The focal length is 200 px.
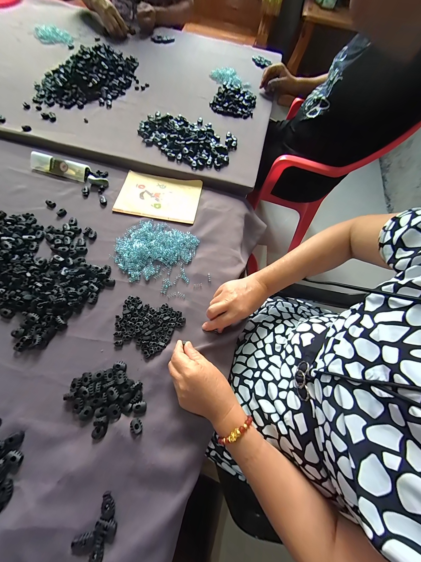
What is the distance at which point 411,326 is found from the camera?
20.1 cm

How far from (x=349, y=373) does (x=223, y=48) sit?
1.304 meters

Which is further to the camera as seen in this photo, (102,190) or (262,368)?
(102,190)

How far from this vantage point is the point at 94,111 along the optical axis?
2.133 ft

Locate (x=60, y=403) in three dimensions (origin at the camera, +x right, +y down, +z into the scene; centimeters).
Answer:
(-25.7, 21.0, 34.3)

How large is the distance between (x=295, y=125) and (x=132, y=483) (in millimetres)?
1028

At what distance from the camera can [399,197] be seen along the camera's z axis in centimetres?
124.3

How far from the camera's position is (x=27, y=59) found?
2.636 ft

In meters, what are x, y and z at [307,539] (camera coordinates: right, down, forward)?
(0.116, 0.309, 0.239)

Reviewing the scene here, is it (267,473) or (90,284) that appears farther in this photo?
(90,284)

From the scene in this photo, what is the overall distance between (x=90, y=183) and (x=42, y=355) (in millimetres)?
432

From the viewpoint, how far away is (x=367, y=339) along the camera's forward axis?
0.741ft

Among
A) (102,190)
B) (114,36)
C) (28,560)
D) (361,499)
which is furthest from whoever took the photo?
(114,36)

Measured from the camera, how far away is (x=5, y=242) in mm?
430

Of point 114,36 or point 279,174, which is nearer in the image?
point 279,174

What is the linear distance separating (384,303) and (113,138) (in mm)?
767

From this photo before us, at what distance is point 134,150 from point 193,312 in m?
0.516

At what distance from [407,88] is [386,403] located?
0.827 m

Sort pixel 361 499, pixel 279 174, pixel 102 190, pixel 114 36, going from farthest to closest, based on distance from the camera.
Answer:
pixel 114 36
pixel 279 174
pixel 102 190
pixel 361 499

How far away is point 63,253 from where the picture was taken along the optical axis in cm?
44.2

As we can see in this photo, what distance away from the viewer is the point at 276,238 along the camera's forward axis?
1.164 meters

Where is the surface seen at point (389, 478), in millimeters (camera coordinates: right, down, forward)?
(157, 173, 175)

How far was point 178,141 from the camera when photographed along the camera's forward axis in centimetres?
58.1
